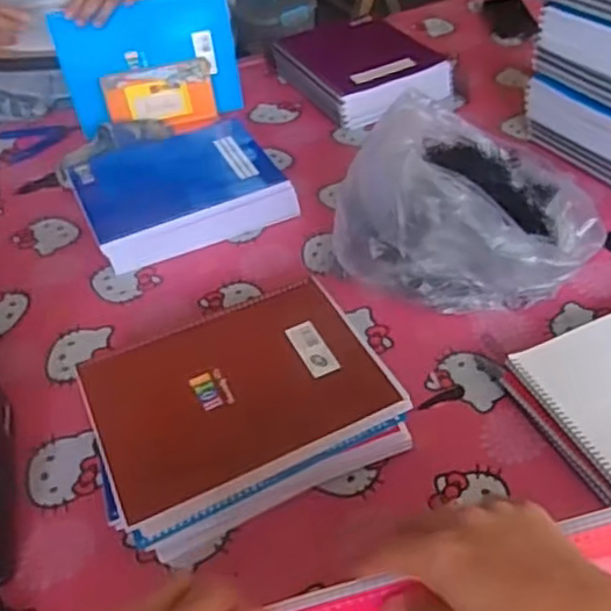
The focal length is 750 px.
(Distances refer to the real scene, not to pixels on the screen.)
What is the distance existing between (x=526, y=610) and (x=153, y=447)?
402 mm

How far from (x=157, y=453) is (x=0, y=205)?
63.8 cm

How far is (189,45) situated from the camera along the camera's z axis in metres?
1.19

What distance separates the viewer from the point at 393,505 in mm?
692

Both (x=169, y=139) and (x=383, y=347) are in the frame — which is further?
(x=169, y=139)

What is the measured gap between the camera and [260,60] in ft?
4.71

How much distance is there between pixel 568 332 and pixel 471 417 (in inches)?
6.26

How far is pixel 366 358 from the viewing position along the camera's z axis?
726 mm

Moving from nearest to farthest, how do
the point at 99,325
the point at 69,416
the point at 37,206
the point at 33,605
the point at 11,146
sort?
the point at 33,605 → the point at 69,416 → the point at 99,325 → the point at 37,206 → the point at 11,146

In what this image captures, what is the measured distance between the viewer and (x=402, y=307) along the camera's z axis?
35.00 inches

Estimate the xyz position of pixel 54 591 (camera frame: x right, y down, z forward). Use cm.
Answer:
(-21.3, 24.4, 67.8)

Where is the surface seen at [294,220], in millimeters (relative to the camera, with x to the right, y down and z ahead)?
(-14, -118, 1037)

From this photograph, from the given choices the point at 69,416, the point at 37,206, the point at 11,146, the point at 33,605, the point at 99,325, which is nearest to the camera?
the point at 33,605

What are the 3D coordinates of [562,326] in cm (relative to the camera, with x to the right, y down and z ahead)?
(29.2, 2.5, 82.8)

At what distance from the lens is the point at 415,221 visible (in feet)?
2.65

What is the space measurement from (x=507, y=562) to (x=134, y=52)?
1.03 m

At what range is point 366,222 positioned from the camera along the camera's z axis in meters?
0.88

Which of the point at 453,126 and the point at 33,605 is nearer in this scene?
the point at 33,605

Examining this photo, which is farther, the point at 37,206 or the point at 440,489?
the point at 37,206

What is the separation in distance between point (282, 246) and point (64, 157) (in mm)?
415

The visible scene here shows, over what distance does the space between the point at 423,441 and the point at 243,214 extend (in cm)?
42.0

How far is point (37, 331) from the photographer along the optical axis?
0.93m

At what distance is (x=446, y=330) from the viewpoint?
0.85m
